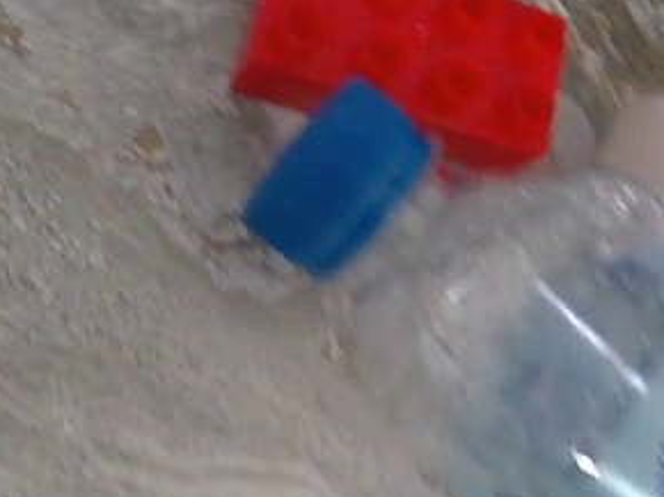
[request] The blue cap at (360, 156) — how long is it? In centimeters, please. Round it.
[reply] close to 3 centimeters
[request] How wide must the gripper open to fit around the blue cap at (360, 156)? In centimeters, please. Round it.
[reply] Looks like 2 centimeters.
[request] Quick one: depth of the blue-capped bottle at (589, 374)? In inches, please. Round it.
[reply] I'd estimate 5 inches.
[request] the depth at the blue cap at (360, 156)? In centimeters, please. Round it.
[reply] Approximately 14 centimeters.
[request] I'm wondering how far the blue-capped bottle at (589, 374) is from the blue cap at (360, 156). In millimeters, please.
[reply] The distance is about 49 millimeters.
